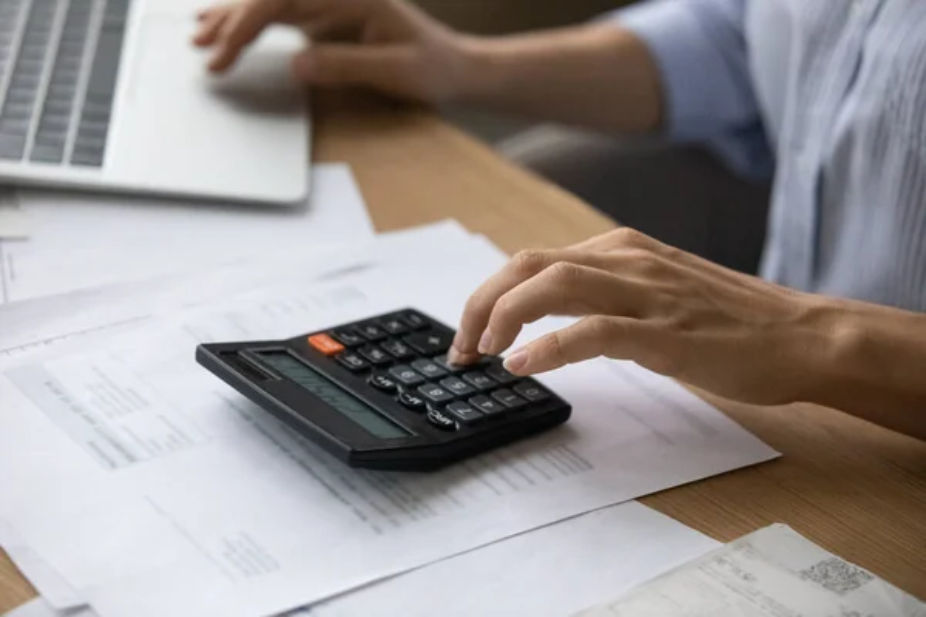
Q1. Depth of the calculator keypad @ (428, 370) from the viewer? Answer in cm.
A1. 77.4 cm

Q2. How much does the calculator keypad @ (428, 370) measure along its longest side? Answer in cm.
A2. 9.8 cm

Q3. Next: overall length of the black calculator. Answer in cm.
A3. 14.9 cm

